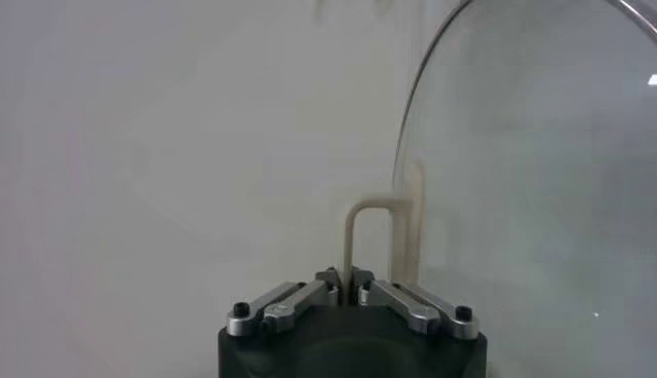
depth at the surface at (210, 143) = 417 mm.
